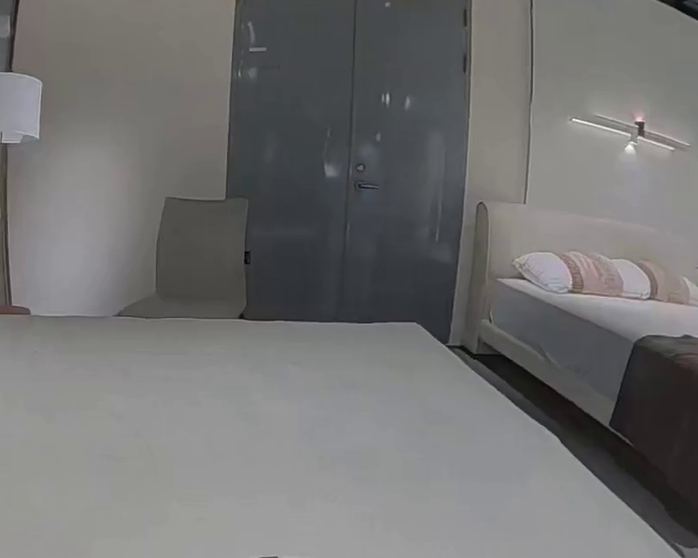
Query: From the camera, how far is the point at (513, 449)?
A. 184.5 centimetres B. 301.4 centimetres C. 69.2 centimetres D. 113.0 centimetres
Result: C
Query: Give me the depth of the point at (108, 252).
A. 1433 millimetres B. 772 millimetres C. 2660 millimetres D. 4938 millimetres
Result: C
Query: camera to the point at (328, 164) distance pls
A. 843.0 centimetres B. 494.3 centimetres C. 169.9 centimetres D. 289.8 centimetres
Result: D
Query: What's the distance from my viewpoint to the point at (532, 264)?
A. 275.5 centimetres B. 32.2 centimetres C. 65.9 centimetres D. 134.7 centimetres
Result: A
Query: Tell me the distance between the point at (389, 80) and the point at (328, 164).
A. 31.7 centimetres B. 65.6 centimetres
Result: B
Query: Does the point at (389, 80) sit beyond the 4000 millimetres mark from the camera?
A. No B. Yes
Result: A
